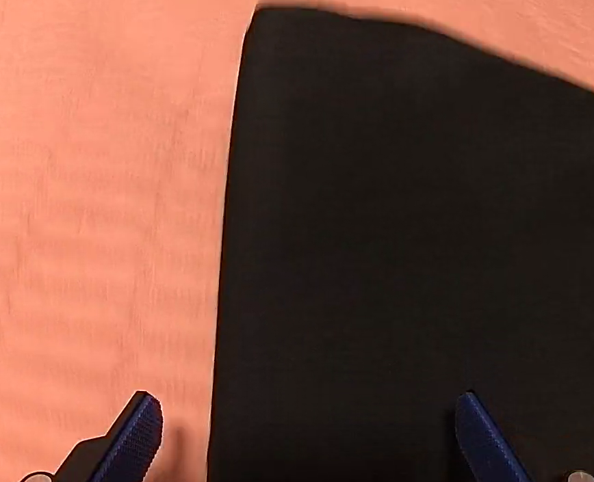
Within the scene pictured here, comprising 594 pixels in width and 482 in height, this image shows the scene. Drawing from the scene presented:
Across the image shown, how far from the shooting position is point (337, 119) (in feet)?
0.618

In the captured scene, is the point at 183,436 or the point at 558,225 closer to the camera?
the point at 183,436

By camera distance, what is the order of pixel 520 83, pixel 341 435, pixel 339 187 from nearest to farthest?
pixel 341 435 < pixel 339 187 < pixel 520 83

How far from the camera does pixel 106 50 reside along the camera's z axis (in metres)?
0.253

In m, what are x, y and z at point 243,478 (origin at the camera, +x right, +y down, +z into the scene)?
(-0.018, 0.077, 0.124)

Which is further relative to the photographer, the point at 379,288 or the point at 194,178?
the point at 194,178

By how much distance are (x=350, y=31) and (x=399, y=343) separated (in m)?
0.176

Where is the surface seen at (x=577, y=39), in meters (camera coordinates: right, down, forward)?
(0.280, -0.215, 0.336)

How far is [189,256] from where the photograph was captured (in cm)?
18.3

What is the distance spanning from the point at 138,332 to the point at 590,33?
50.9cm

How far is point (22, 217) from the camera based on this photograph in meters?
0.186

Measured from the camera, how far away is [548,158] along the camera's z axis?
196 mm

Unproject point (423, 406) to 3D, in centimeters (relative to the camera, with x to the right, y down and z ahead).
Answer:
(4.3, 5.5, 13.3)

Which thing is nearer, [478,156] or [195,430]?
[195,430]

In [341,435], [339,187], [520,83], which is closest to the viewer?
[341,435]

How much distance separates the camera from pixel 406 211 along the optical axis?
16.9cm

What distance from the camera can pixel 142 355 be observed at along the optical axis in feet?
0.525

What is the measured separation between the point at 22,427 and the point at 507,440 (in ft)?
0.578

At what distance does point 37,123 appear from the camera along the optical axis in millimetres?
218

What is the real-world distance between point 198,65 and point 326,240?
6.15 inches

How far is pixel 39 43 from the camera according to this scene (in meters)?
0.260

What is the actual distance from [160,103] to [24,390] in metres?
0.165

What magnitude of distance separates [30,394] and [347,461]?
5.15 inches
